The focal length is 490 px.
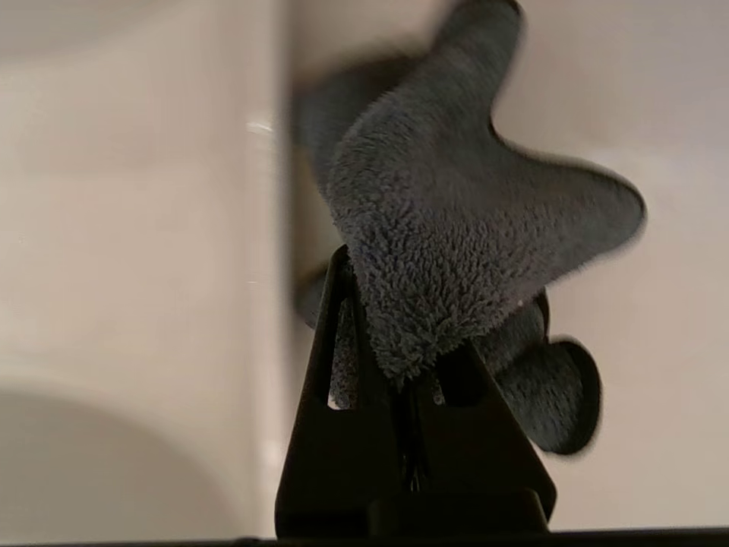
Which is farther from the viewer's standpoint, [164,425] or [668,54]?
[164,425]

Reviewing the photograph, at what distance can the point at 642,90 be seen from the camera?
0.235 meters

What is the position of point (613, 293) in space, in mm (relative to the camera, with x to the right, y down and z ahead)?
(129, 10, 258)

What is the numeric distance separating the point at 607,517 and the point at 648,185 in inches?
7.22

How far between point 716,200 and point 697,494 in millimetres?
161

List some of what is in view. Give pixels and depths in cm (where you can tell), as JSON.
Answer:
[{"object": "counter", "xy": [727, 304], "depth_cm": 25.7}, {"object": "towel", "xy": [455, 213]}]

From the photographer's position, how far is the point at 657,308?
0.854 ft

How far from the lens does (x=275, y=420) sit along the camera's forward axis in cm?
25.7

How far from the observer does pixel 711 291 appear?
0.257m

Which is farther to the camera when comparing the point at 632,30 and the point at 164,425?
the point at 164,425

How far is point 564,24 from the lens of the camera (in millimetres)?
231

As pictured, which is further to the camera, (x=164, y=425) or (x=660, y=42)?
(x=164, y=425)

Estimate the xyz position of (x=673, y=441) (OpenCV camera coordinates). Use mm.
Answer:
(168, 91, 271)

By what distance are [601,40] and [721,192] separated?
0.312ft

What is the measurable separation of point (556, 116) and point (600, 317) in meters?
0.105

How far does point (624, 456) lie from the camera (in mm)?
271

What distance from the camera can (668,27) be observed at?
22.8cm

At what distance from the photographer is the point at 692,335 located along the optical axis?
261 mm
